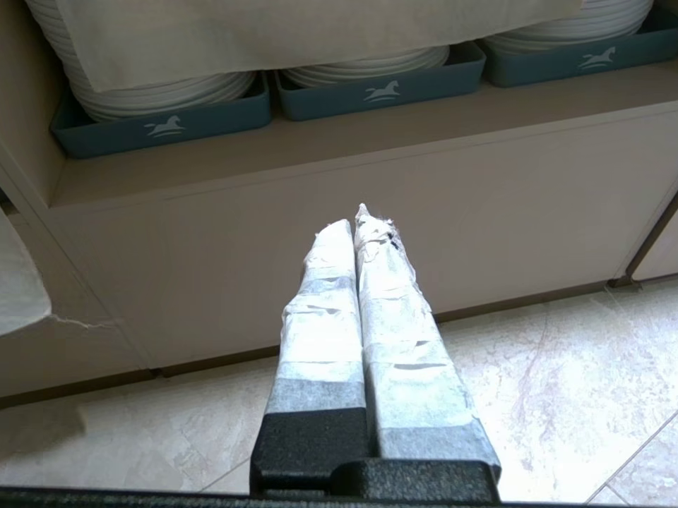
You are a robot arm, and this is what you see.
how far away is pixel column 382, row 93 from the camera in this shot
Use a full sentence.
=> By my estimate, pixel column 382, row 93 is 21.7 inches from the camera.
Under 10 inches from the camera, pixel column 191, row 219?
=> No.
From where this photo was taken, how far away is pixel column 524, row 88? Use a full sentence.
=> From the viewpoint of this photo, pixel column 524, row 88 is 22.9 inches away.
Camera-to-pixel column 642, row 440 range? Tell me briefly.
=> The camera depth at pixel column 642, row 440 is 26.4 inches.
